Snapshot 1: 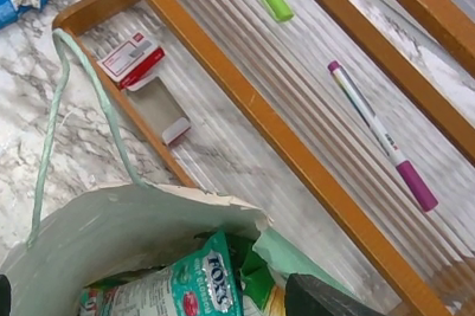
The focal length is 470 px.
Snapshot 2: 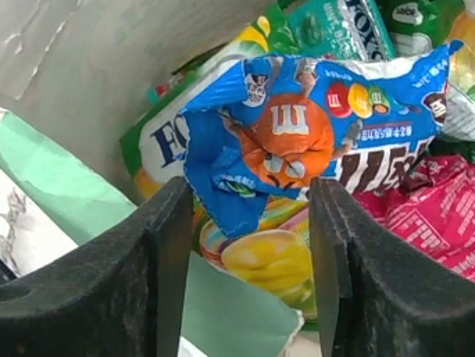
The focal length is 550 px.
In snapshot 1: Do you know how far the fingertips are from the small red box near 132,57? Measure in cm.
43.4 centimetres
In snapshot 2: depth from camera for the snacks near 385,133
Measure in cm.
19.2 centimetres
